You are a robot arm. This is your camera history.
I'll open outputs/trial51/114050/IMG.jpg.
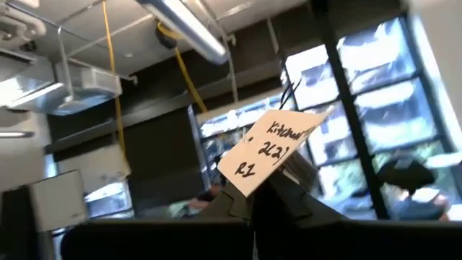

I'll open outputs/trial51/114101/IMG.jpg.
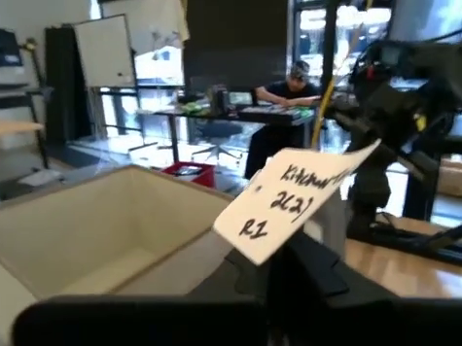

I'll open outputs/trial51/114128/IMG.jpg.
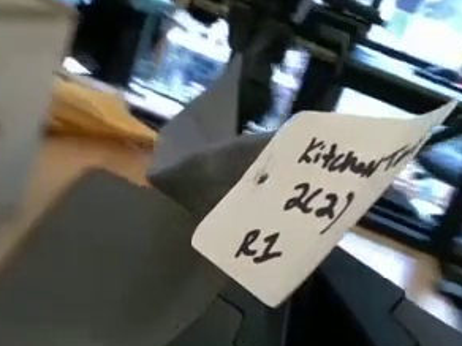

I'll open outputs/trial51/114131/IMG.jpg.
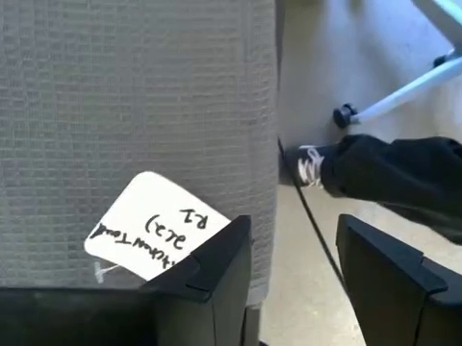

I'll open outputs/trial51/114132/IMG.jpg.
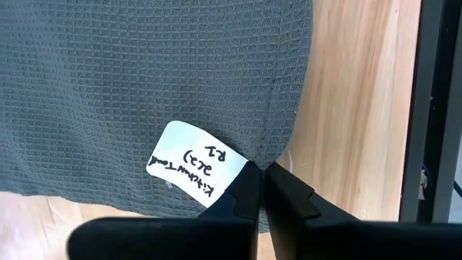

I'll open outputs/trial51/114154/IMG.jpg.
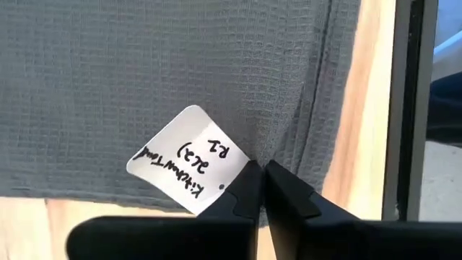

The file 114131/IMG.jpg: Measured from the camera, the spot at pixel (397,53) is 3 ft away.
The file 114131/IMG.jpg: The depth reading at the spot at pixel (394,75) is 3 ft.
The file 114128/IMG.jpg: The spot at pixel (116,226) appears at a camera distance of 2 ft.
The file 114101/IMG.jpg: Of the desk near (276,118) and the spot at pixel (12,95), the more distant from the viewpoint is the spot at pixel (12,95).
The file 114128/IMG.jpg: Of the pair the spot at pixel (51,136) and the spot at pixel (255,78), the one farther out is the spot at pixel (51,136).
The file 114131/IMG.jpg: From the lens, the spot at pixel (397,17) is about 3 ft away.
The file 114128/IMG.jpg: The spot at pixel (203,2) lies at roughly 2 ft from the camera.
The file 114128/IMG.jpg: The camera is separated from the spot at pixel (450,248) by 3 ft.
